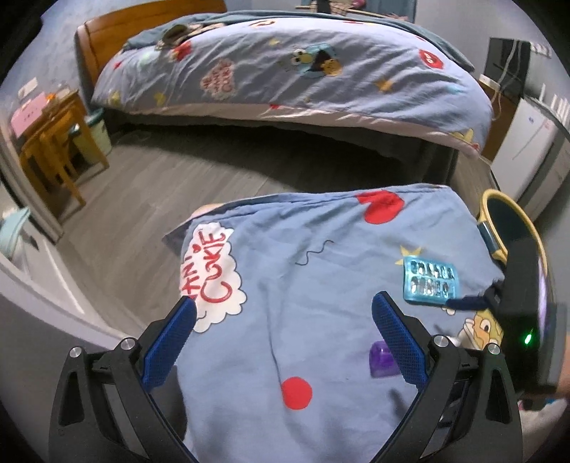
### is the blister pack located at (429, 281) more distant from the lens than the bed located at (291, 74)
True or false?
False.

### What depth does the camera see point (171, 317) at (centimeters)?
~8.4cm.

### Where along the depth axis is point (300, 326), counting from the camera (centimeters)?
~22.9cm.

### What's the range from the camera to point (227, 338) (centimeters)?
~21.4cm.

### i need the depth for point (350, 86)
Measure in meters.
~0.457m.

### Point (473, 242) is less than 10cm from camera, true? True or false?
False.

